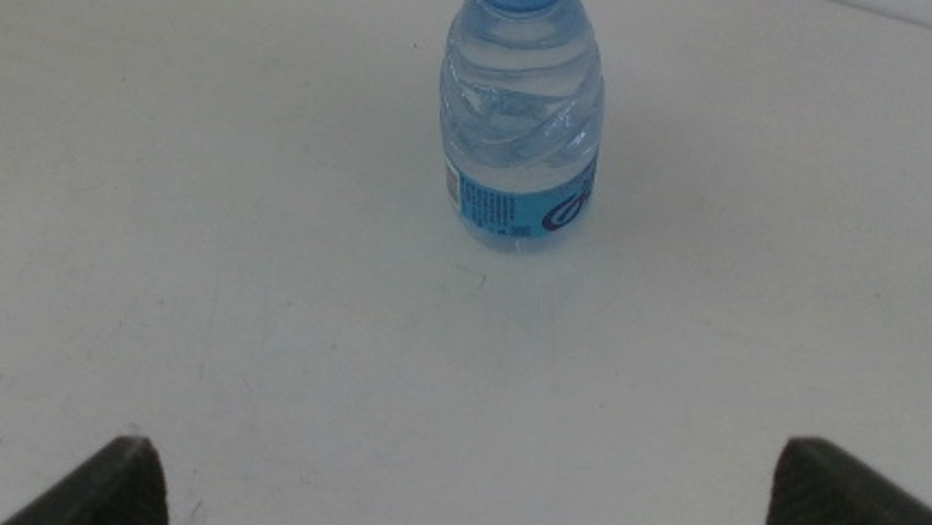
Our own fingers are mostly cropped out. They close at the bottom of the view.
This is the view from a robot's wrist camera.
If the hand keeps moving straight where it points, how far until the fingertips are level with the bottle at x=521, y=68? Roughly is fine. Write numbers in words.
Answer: Twenty-five centimetres.
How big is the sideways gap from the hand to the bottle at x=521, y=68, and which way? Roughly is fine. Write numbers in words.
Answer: Three centimetres to the right.
